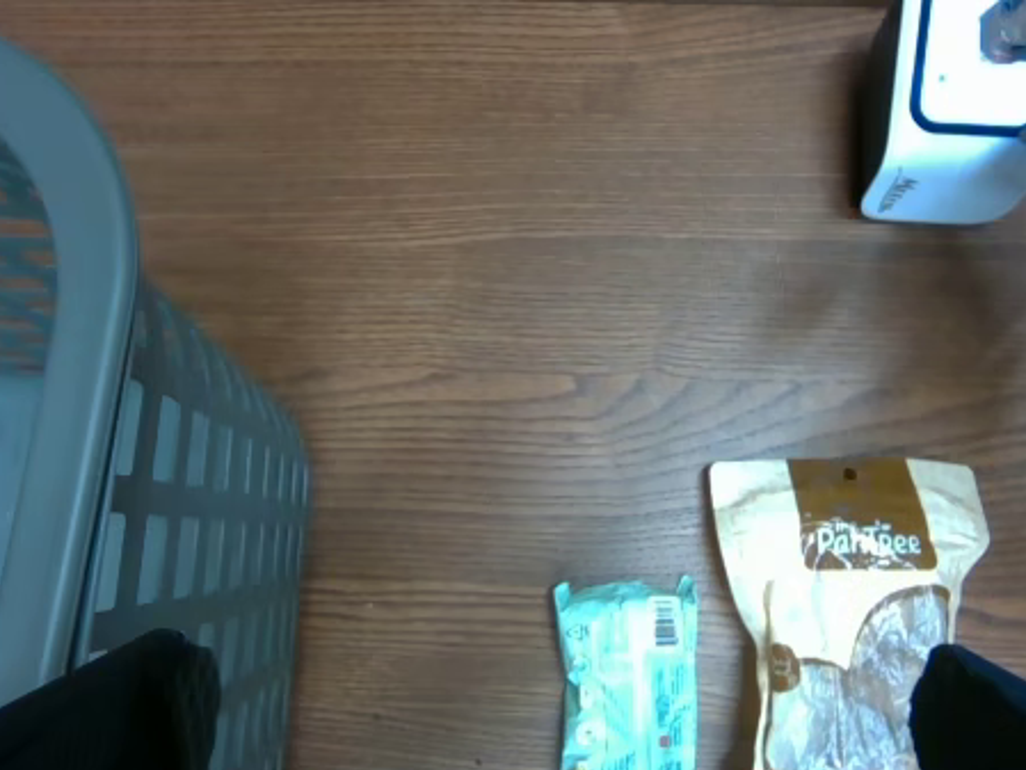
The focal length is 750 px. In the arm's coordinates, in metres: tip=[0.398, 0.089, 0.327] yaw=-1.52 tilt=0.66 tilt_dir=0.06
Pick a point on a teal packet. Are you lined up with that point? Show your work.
Teal packet: pixel (629, 624)
Going straight down, the gripper lands at: (559, 592)
Offset right in the picture ≈ 0.037 m
Offset up in the picture ≈ -0.016 m
Picture right, in the arm's axes = (cos(yaw), sin(yaw)) = (cos(-1.52), sin(-1.52)) = (0.051, -0.999)
Picture up, in the arm's axes = (-sin(yaw), cos(yaw)) = (0.999, 0.051)
Move = offset right * picture right + offset up * picture up = 0.037 * (0.051, -0.999) + (-0.016) * (0.999, 0.051) = (-0.014, -0.038) m
Goal = tip + move = (0.398, 0.089) + (-0.014, -0.038) = (0.384, 0.051) m
Length of the move = sqrt((-0.014)^2 + (-0.038)^2) = 0.040 m
Lined up (within 0.02 m)? 0.040 >= 0.02, so no
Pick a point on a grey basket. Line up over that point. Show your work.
Grey basket: pixel (65, 460)
Going straight down, the gripper lands at: (559, 592)
Offset right in the picture ≈ -0.101 m
Offset up in the picture ≈ 0.035 m
Picture right, in the arm's axes = (cos(yaw), sin(yaw)) = (cos(-1.52), sin(-1.52)) = (0.051, -0.999)
Picture up, in the arm's axes = (-sin(yaw), cos(yaw)) = (0.999, 0.051)
Move = offset right * picture right + offset up * picture up = -0.101 * (0.051, -0.999) + 0.035 * (0.999, 0.051) = (0.030, 0.103) m
Goal = tip + move = (0.398, 0.089) + (0.030, 0.103) = (0.428, 0.192) m
Length of the move = sqrt(0.030^2 + 0.103^2) = 0.107 m
Lined up before moving (within 0.02 m)? 0.107 >= 0.02, so no
